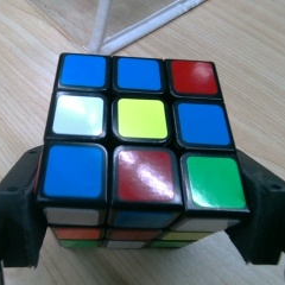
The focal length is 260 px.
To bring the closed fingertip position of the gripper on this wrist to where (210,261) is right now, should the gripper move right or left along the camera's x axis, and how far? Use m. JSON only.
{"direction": "right", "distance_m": 0.036}

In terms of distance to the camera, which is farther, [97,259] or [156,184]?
[97,259]

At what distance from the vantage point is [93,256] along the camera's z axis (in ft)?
0.36

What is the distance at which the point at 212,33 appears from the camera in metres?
0.20

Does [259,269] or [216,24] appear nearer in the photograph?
[259,269]

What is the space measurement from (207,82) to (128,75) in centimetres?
2.4

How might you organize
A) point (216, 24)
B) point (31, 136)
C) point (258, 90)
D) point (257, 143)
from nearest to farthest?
1. point (31, 136)
2. point (257, 143)
3. point (258, 90)
4. point (216, 24)

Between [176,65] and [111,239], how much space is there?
2.33 inches

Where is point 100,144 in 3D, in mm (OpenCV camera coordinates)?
(-11, 0, 67)

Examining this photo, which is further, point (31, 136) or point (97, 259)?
point (31, 136)

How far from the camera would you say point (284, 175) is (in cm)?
14.8

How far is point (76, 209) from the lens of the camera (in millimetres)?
59

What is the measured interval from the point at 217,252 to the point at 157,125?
0.258ft

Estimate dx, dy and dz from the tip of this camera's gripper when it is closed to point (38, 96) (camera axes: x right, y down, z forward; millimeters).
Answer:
(-55, -34, 33)

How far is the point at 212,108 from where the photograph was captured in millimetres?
78

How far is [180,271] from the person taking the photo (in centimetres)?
11.4

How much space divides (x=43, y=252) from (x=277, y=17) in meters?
0.24

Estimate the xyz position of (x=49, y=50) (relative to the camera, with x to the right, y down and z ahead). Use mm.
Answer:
(-62, -62, 166)

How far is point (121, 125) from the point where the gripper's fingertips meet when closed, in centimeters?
4.4

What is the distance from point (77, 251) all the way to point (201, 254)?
0.179ft

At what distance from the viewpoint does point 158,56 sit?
17.9 cm

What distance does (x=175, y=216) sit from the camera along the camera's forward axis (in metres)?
0.06

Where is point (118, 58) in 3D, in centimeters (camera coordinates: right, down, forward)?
(-0.8, -2.6, 8.0)

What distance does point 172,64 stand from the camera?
83mm

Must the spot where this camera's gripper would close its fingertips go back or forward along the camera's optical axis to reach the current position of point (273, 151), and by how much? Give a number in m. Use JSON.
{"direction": "forward", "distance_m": 0.042}

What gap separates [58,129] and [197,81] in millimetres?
44

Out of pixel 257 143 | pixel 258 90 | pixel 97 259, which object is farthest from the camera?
pixel 258 90
